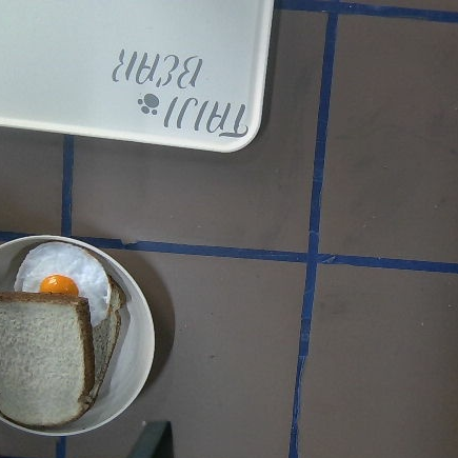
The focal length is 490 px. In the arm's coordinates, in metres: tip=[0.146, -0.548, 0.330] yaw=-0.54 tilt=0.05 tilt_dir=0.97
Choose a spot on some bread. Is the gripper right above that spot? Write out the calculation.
Bread: pixel (35, 334)
Going straight down, the gripper lands at: (294, 288)
Offset right in the picture ≈ -0.245 m
Offset up in the picture ≈ -0.031 m
Picture right, in the arm's axes = (cos(yaw), sin(yaw)) = (cos(-0.54), sin(-0.54)) = (0.858, -0.514)
Picture up, in the arm's axes = (-sin(yaw), cos(yaw)) = (0.514, 0.858)
Move = offset right × picture right + offset up × picture up = -0.245 × (0.858, -0.514) + (-0.031) × (0.514, 0.858) = (-0.226, 0.099) m
Goal = tip + move = (0.146, -0.548) + (-0.226, 0.099) = (-0.080, -0.449) m
Length of the move = √((-0.226)² + 0.099²) = 0.247 m
Lined up (within 0.02 m)? 0.247 ≥ 0.02, so no
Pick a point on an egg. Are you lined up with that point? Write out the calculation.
Egg: pixel (56, 267)
Going straight down, the gripper lands at: (294, 288)
Offset right in the picture ≈ -0.227 m
Offset up in the picture ≈ 0.030 m
Picture right, in the arm's axes = (cos(yaw), sin(yaw)) = (cos(-0.54), sin(-0.54)) = (0.858, -0.514)
Picture up, in the arm's axes = (-sin(yaw), cos(yaw)) = (0.514, 0.858)
Move = offset right × picture right + offset up × picture up = -0.227 × (0.858, -0.514) + 0.030 × (0.514, 0.858) = (-0.179, 0.142) m
Goal = tip + move = (0.146, -0.548) + (-0.179, 0.142) = (-0.033, -0.406) m
Length of the move = √((-0.179)² + 0.142²) = 0.228 m
Lined up (within 0.02 m)? 0.228 ≥ 0.02, so no
